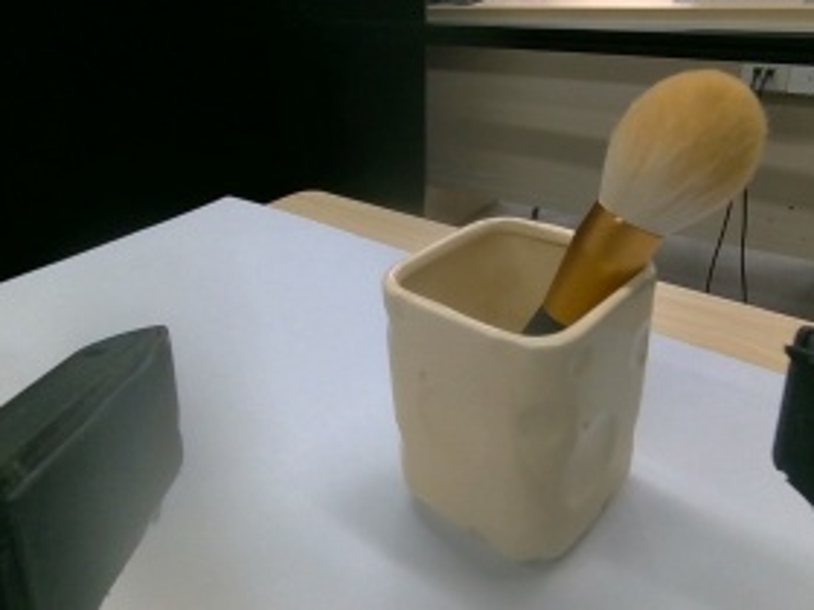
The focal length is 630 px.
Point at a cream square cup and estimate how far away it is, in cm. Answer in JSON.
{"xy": [518, 405], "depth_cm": 20.2}
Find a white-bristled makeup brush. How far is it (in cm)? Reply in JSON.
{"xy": [684, 149], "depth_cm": 18.8}
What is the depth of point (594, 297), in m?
0.23
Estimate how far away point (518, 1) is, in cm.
157.6
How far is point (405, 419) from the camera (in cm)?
24.9
